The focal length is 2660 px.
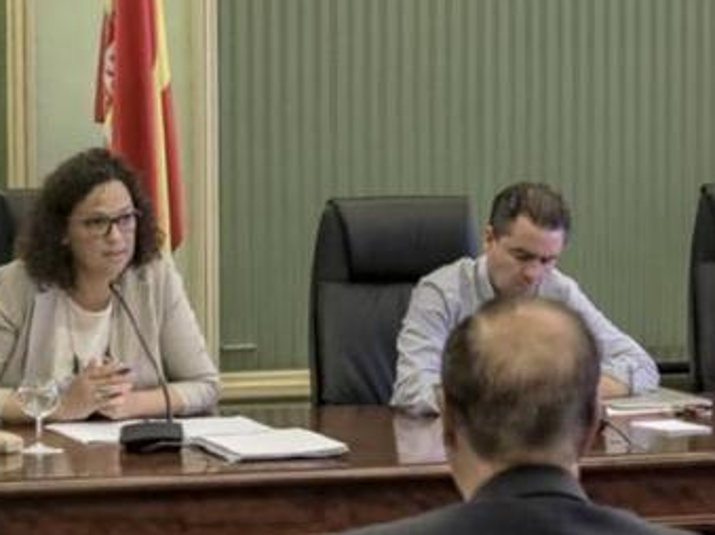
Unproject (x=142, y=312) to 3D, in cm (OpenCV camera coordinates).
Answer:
(-42, 9, 524)

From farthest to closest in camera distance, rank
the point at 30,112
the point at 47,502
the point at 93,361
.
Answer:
1. the point at 30,112
2. the point at 93,361
3. the point at 47,502

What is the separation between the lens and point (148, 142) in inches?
240

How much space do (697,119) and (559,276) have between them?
143 centimetres

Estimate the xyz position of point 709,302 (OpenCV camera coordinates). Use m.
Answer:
(0.80, 0.08, 5.98)

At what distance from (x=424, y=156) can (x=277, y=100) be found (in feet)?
1.36

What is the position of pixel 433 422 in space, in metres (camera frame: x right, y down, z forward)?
(0.15, 0.30, 5.13)

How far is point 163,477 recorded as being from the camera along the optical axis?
4.37 meters

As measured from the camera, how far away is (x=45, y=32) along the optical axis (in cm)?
638

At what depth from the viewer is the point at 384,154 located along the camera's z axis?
671 cm

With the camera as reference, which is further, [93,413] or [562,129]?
[562,129]

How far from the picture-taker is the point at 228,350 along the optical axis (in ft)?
21.6

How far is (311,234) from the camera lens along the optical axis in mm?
6659

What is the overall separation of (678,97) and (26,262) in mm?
2317

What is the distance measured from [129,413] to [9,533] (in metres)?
0.78

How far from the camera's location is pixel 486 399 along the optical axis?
2555 millimetres

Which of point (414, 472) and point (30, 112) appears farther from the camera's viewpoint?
point (30, 112)

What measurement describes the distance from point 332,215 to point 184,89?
0.97 m

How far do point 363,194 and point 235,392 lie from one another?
60 centimetres

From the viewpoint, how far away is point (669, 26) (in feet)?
22.7

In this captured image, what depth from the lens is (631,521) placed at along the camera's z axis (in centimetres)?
254

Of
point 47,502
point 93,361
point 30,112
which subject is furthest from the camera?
point 30,112

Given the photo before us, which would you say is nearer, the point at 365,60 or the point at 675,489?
the point at 675,489
